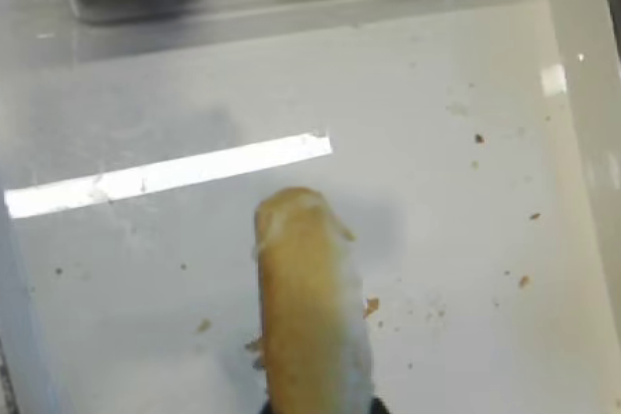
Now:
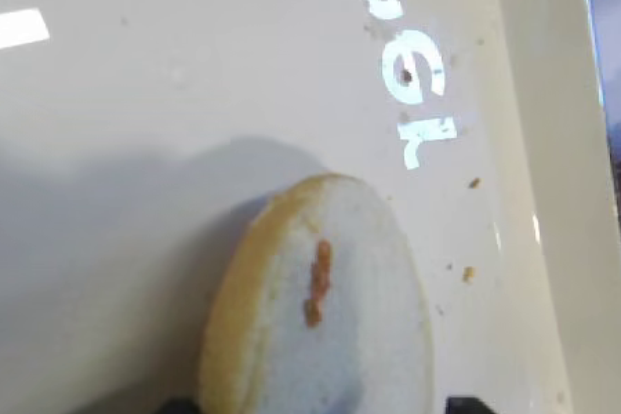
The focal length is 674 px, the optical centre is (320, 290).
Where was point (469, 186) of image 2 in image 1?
[530, 218]
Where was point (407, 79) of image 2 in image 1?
[480, 141]
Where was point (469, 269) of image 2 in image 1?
[525, 278]
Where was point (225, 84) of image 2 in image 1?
[347, 137]
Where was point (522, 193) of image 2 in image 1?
[584, 230]
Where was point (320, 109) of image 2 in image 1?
[409, 155]
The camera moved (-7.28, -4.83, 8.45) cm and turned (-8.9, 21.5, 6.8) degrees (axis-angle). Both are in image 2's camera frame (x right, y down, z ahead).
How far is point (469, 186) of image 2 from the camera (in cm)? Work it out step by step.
Same point in image 1: (530, 218)
Lens distortion: small
With the camera's turn undone = (530, 218) rotated by (8.9, -21.5, -6.8) degrees = (257, 104)
Disparity in x = 257 - 469 = -212 px
Pixels from centre = 257 - 320 = -63 px
Depth = (focal length * move right - pixels from centre * move ahead) / disparity = (674 * (-7.28) - (-63) * 8.45) / (-212) = (-4906.72 - (-532.35)) / (-212) = -4374.37 / (-212) = 20.6 cm
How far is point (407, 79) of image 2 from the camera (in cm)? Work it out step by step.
Same point in image 1: (480, 141)
Lens distortion: small
With the camera's turn undone = (480, 141) rotated by (8.9, -21.5, -6.8) degrees = (199, 25)
Disparity in x = 199 - 407 = -208 px
Pixels from centre = 199 - 320 = -121 px
Depth = (focal length * move right - pixels from centre * move ahead) / disparity = (674 * (-7.28) - (-121) * 8.45) / (-208) = (-4906.72 - (-1022.45)) / (-208) = -3884.27 / (-208) = 18.7 cm
